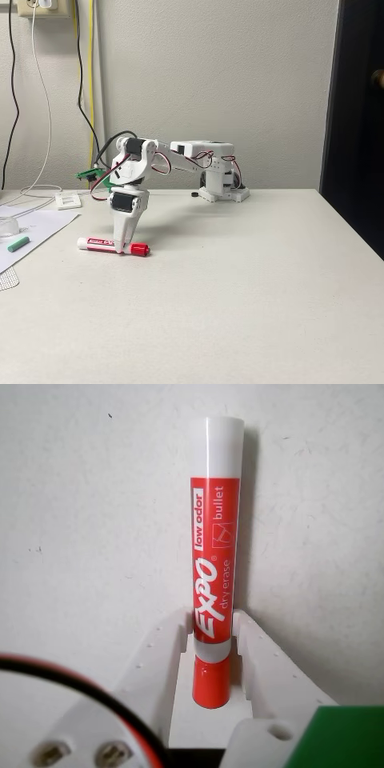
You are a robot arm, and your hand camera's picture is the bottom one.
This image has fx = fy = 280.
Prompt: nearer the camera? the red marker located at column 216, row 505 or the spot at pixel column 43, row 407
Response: the red marker located at column 216, row 505

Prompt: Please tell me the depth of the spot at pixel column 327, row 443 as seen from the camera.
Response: 9.0 centimetres

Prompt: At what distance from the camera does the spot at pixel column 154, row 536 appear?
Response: 12.5 centimetres

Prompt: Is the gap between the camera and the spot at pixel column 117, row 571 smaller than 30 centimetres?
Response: yes

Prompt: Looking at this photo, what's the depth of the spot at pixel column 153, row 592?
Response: 13.5 centimetres

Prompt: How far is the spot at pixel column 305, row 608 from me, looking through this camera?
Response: 11.1 centimetres

